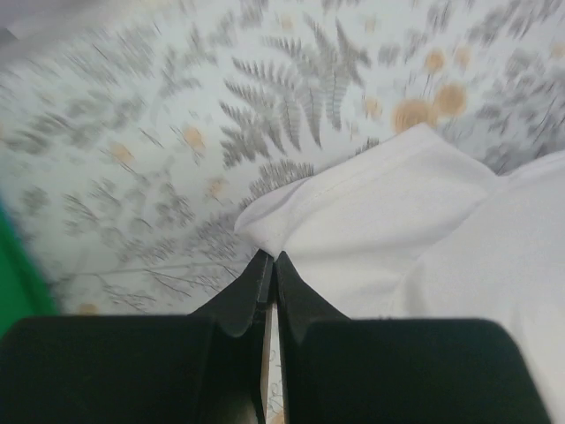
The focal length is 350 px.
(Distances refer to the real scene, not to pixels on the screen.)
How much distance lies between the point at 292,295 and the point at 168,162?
21.6 cm

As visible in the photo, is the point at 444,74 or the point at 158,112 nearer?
the point at 158,112

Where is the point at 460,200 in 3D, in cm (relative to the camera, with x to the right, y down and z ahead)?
(14.7, -1.1, 27.4)

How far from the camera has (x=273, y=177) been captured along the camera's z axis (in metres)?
0.290

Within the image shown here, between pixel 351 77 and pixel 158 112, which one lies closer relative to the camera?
pixel 158 112

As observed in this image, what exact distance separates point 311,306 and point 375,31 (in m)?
0.291

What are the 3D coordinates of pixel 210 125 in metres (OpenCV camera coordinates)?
(-0.053, -0.073, 0.283)

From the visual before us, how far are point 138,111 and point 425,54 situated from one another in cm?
25.3

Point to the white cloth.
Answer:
[380, 230]

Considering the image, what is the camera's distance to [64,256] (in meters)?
0.270

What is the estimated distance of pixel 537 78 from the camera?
1.053 ft

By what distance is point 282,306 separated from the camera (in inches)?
3.40

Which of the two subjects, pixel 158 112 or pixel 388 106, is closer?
pixel 158 112

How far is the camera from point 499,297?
0.256 meters

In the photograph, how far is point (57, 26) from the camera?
269mm

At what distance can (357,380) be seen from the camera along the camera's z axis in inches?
1.20

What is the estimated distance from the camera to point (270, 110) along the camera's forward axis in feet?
0.948
